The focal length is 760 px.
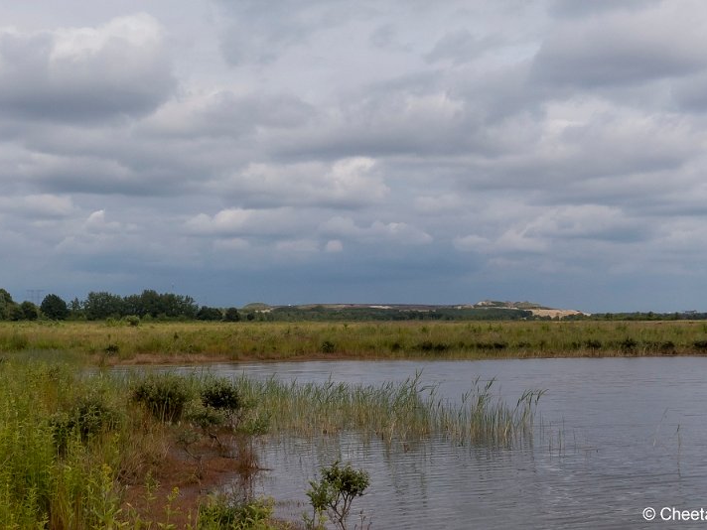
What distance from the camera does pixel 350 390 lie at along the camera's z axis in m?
24.7

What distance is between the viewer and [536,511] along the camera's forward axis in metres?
11.5

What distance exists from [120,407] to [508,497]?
7128 mm

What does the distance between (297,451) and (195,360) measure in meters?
29.1

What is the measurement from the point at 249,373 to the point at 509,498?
24.0 metres

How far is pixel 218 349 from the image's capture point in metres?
46.7

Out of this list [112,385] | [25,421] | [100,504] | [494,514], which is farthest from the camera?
[112,385]

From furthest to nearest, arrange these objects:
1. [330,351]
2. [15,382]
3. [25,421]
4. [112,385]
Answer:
[330,351] → [112,385] → [15,382] → [25,421]

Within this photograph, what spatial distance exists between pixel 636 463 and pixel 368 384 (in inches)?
574

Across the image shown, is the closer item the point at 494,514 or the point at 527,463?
the point at 494,514

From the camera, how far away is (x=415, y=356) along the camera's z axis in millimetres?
46096

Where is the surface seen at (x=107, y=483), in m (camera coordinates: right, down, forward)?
(-2.46, 2.19, 7.63)

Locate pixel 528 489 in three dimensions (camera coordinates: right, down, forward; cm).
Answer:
(294, 378, 1277)

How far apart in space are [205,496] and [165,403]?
5699 millimetres

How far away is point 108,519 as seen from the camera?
20.8 feet

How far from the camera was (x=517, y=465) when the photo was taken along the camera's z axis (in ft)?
47.6

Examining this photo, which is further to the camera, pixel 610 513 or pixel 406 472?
pixel 406 472

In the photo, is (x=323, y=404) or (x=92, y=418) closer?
(x=92, y=418)

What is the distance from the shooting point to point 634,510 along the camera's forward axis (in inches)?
456

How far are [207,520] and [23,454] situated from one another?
2.60 metres

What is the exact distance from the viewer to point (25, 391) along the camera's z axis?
12.3 metres

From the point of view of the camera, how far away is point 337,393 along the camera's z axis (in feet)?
72.7

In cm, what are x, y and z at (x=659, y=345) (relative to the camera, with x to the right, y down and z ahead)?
(1861, 492, 4610)
